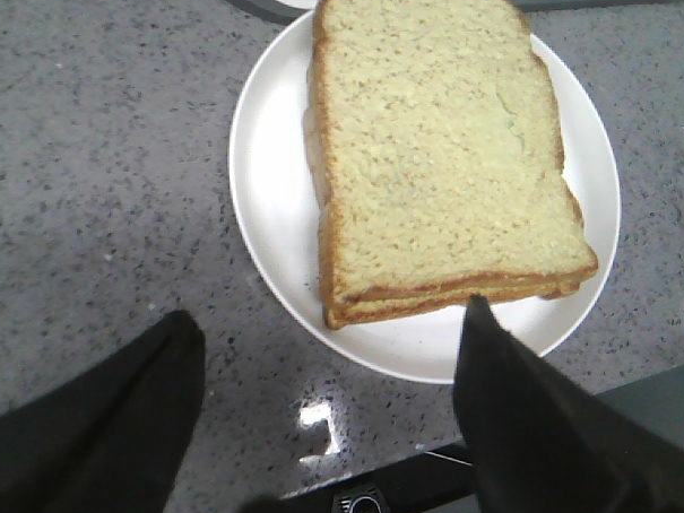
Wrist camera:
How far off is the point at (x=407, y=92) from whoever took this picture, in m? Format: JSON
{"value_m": 0.222}
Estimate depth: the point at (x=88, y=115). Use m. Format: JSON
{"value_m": 0.232}
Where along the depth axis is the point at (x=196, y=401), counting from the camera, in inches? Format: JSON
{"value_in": 4.4}
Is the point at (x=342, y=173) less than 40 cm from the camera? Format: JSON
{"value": true}
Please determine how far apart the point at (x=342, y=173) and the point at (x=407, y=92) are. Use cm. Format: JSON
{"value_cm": 4.6}
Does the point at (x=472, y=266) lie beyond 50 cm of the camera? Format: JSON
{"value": false}
